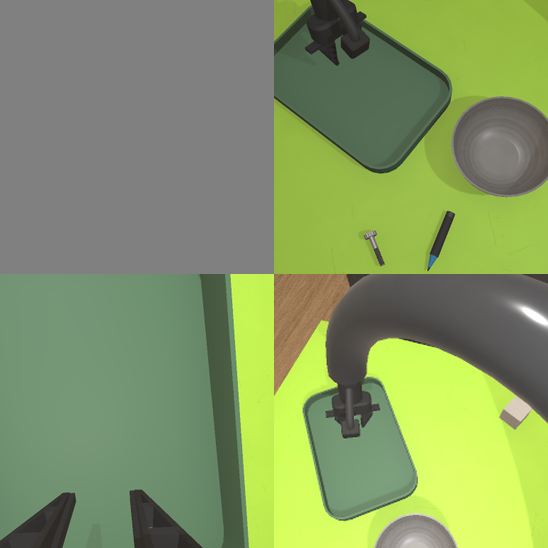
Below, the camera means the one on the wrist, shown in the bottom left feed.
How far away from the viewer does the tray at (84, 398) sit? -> 121 millimeters
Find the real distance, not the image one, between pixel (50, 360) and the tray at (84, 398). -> 34 millimeters
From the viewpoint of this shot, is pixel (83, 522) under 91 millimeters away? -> no
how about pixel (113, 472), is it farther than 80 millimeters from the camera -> yes
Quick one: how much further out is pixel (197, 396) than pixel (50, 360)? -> 33 millimeters
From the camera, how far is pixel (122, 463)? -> 129 millimeters
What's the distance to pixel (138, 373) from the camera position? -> 133 millimeters
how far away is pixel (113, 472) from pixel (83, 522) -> 48 millimeters
